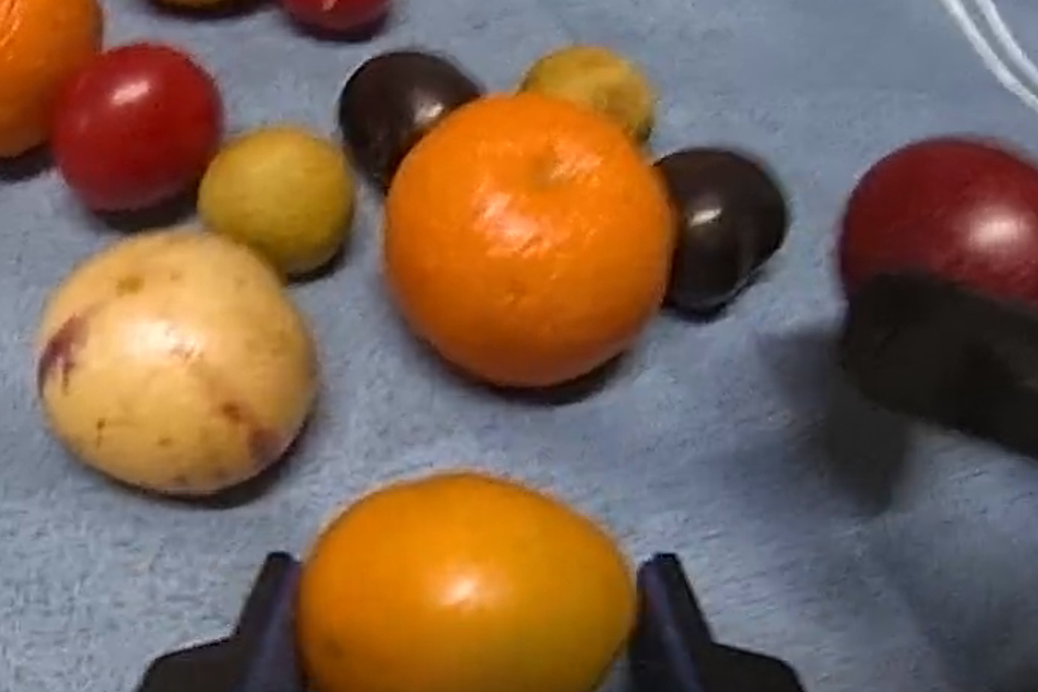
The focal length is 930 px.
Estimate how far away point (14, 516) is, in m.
0.12
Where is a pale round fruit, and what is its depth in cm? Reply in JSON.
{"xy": [176, 360], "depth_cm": 11.6}
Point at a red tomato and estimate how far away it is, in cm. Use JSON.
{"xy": [139, 127], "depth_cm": 15.1}
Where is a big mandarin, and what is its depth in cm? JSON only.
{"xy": [530, 239], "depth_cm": 13.1}
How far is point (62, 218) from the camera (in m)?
0.17
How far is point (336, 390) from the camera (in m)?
0.15
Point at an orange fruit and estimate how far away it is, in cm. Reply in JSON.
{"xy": [465, 620], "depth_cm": 9.7}
